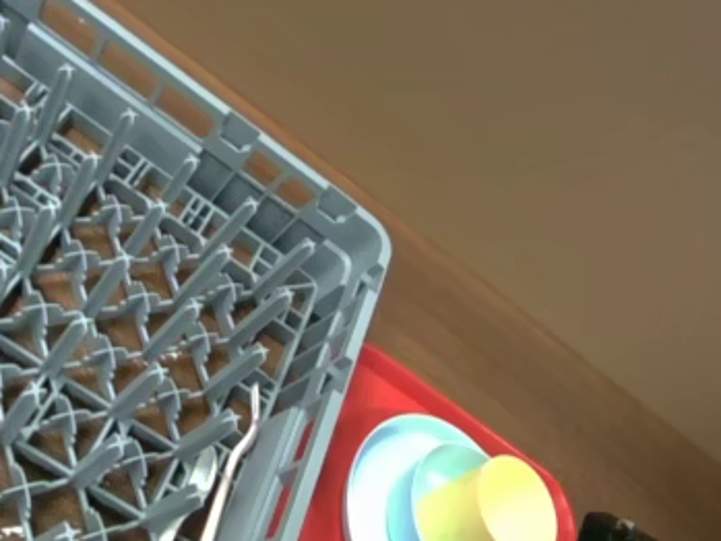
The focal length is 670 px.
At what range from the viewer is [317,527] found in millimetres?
483

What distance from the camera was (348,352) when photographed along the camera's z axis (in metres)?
0.45

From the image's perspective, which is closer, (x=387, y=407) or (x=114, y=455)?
(x=114, y=455)

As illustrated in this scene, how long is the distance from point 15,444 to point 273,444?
164 millimetres

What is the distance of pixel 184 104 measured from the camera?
1.637 feet

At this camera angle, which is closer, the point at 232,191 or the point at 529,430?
the point at 232,191

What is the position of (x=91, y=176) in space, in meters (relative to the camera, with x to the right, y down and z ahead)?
(-0.192, -0.068, 0.462)

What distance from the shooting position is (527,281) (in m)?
0.75

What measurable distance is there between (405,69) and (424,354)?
0.860 feet

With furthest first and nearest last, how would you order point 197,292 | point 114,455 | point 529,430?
point 529,430, point 197,292, point 114,455

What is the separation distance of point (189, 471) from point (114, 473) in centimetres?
5.0

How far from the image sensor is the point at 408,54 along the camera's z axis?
622mm

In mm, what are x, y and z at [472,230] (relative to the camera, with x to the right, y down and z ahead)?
(112, -40, 727)

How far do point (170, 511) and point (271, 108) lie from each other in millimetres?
431

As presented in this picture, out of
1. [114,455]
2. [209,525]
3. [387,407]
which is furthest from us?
[387,407]

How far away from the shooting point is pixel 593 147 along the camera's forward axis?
0.64 m

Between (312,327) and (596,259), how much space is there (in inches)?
13.10

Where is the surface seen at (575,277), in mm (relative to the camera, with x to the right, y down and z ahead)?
(218, 9, 737)

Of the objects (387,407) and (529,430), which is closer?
(387,407)

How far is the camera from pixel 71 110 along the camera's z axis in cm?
51.7

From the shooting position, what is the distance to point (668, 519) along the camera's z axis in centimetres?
75.3

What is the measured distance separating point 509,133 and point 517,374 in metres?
0.24

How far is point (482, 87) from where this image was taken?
626mm
